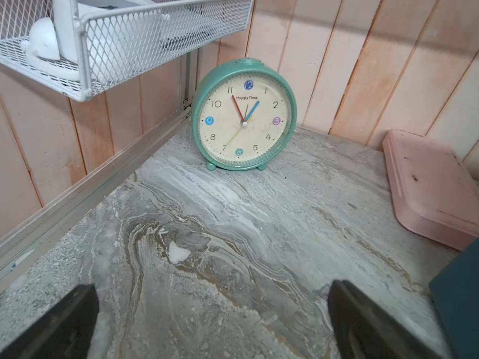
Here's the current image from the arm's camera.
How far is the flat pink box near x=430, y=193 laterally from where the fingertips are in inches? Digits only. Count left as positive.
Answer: -9.6
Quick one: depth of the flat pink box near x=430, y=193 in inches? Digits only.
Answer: 10.8
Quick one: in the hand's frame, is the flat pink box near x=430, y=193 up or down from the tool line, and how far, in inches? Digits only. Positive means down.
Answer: 3.0
